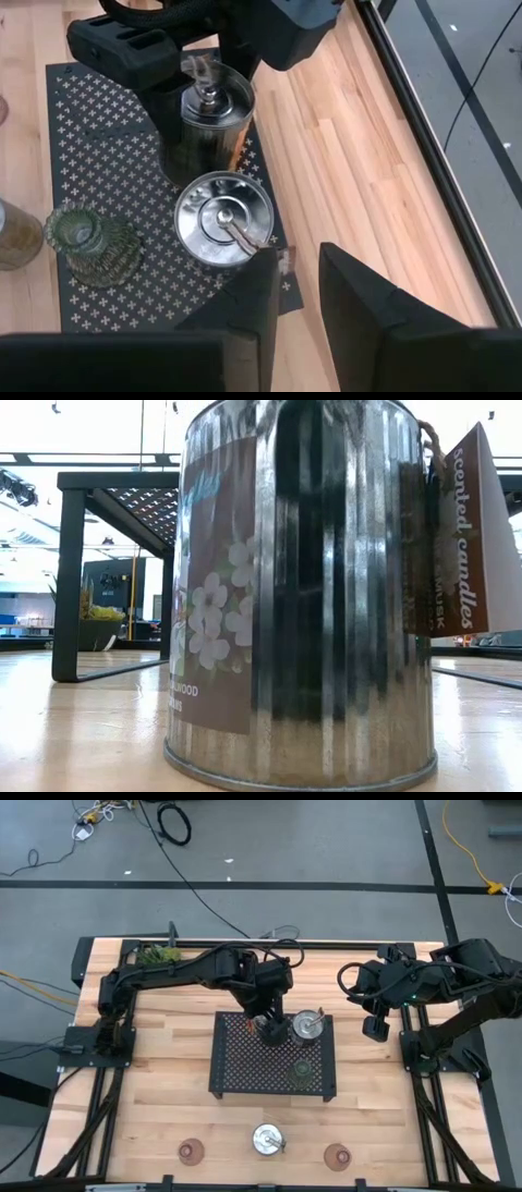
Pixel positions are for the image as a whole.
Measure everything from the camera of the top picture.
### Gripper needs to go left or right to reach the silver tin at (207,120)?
Left

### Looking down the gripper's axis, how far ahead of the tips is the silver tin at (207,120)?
17.7 centimetres

